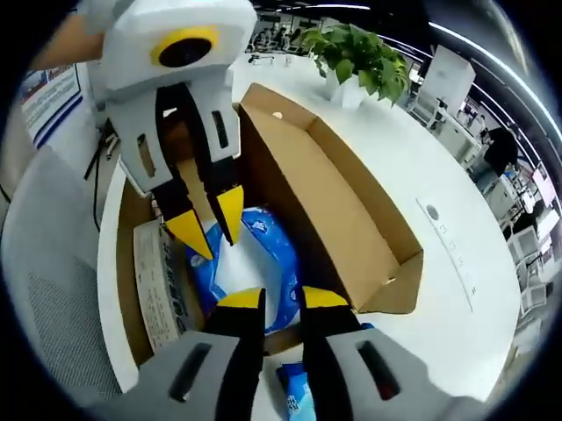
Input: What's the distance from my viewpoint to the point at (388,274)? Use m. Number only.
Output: 0.16
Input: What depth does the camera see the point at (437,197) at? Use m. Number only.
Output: 0.34
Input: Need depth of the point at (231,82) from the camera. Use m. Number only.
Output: 0.10
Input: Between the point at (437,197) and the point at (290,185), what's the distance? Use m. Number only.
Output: 0.42
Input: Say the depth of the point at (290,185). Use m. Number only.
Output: 0.16
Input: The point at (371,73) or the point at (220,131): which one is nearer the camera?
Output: point at (220,131)
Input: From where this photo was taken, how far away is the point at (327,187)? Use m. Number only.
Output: 0.21
